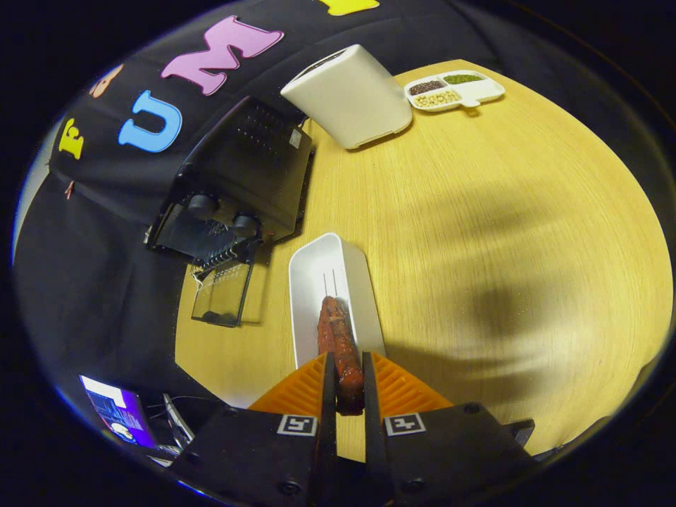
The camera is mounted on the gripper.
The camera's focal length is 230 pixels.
Relative to the camera, is the light wooden table at pixel (487, 211) farther off than the tall container at pixel (350, 95)? (yes/no)

No.

From the camera's point of view, how much farther is the point at (248, 300) than the point at (289, 215)? (in cm)

5.1

Estimate, in the real 3D scene, the distance from the light wooden table at pixel (487, 211) to the point at (433, 238). (in cm)

6.2

Distance of the black toaster oven at pixel (241, 176) from the lens? (in cm)

25.9

Where along the depth axis is the point at (442, 358), counting from the camera? (in cm)

16.2

